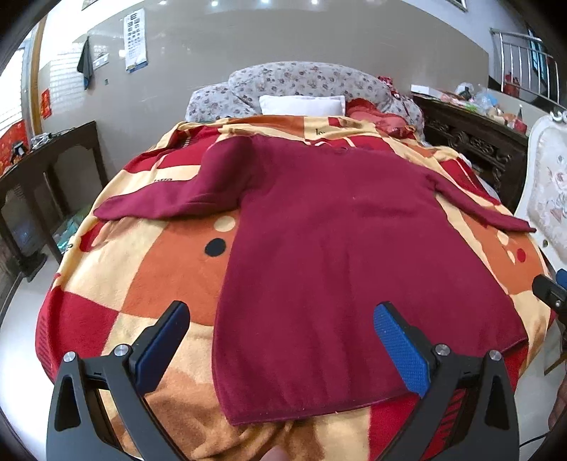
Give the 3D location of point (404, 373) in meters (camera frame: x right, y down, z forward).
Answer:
(0.051, 0.056, 0.068)

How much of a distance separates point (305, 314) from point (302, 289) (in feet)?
0.093

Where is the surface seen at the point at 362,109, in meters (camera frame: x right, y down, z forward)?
(0.410, -0.659, 0.918)

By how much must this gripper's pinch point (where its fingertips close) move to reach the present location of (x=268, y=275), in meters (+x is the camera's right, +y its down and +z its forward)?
(-0.014, 0.003, 0.093)

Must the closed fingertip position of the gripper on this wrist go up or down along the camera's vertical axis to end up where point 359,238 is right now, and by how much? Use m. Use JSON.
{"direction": "up", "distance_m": 0.036}

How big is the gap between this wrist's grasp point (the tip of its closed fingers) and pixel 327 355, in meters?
0.072

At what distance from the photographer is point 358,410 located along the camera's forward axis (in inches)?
4.66

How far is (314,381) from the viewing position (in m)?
0.136

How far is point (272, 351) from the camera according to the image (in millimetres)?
158

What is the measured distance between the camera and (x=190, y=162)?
0.422 m

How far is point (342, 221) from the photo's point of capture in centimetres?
29.4

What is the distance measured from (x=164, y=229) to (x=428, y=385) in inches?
12.79

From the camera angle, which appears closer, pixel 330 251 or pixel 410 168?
pixel 330 251

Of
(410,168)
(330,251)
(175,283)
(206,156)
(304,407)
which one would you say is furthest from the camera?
(410,168)

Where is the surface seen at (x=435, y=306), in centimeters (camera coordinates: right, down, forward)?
(16.1, 7.1, 18.0)

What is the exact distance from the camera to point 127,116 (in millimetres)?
1081

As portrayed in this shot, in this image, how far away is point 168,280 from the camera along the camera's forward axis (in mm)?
218

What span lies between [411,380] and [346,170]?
1.245ft

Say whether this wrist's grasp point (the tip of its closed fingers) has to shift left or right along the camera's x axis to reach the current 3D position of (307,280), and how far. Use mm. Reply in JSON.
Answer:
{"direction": "right", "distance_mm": 26}

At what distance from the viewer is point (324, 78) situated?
87.2 cm

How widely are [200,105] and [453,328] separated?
120.1 centimetres

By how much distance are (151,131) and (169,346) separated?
1.604 metres

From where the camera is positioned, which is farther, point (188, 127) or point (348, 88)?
point (348, 88)

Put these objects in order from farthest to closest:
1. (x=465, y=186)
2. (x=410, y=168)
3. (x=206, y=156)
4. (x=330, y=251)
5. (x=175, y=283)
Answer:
(x=465, y=186)
(x=410, y=168)
(x=206, y=156)
(x=330, y=251)
(x=175, y=283)

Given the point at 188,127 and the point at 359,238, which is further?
the point at 188,127

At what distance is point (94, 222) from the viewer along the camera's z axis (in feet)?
0.958

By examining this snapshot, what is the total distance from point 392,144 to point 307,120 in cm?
28.4
